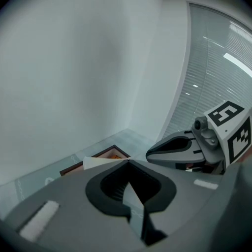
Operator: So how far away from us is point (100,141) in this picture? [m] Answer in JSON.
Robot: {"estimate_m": 0.403}
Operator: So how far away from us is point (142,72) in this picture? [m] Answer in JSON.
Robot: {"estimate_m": 0.474}
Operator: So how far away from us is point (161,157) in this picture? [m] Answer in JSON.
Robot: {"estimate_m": 0.113}
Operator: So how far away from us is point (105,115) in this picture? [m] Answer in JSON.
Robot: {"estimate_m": 0.366}
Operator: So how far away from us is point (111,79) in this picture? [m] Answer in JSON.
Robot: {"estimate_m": 0.297}
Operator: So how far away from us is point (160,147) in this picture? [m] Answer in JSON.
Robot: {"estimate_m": 0.138}
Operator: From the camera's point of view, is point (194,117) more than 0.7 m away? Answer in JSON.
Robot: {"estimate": false}
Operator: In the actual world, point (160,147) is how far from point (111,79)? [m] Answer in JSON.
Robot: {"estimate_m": 0.326}
